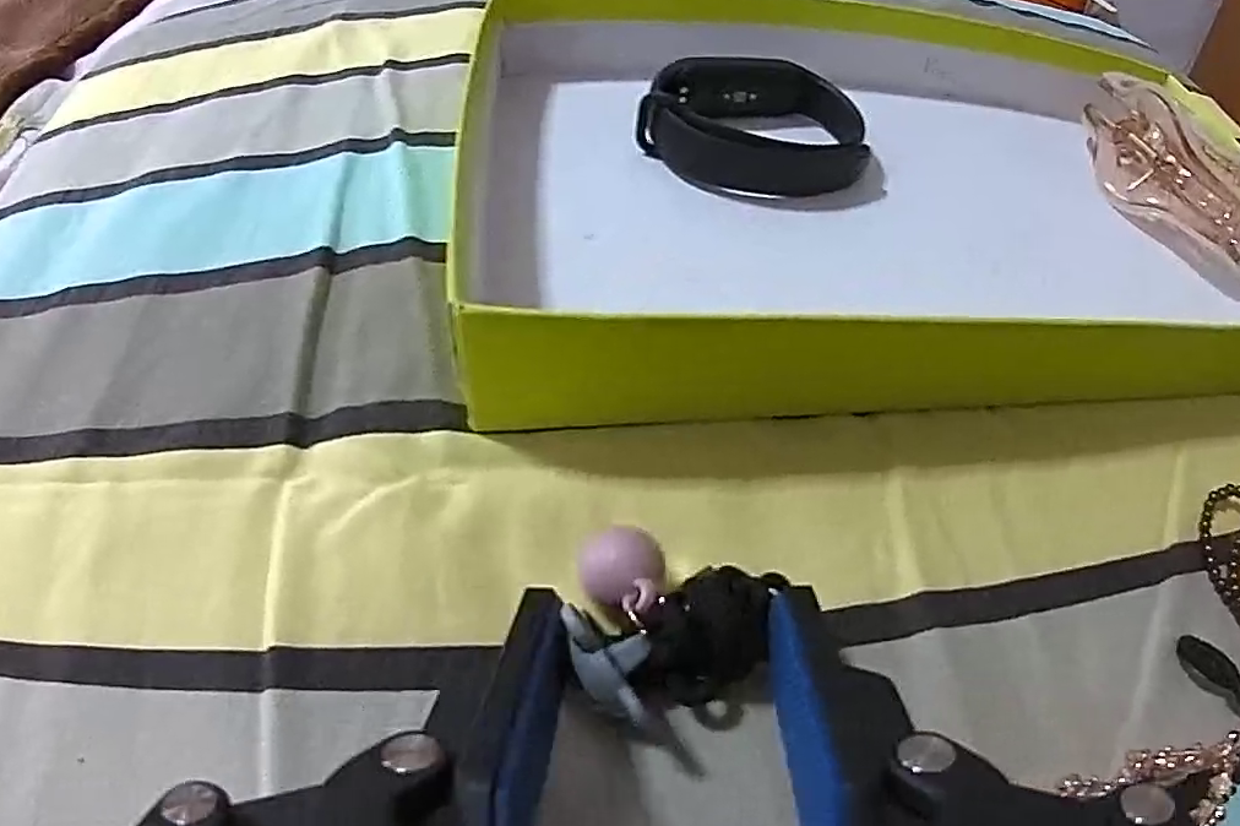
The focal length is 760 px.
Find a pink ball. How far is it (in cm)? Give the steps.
Position in the image: (624, 554)
Endpoints: (581, 579), (658, 547)
Size in the image = √((658 - 581)² + (579 - 547)²) = 83 px
Real size ≈ 1.4 cm
Depth = focal length · real size / size in the image = 760 · 1.4 / 83 = 12.8 cm
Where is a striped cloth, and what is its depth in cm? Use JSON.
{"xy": [181, 510], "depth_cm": 13.0}
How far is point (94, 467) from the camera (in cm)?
13.2
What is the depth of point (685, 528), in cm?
14.0
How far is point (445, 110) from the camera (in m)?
0.215
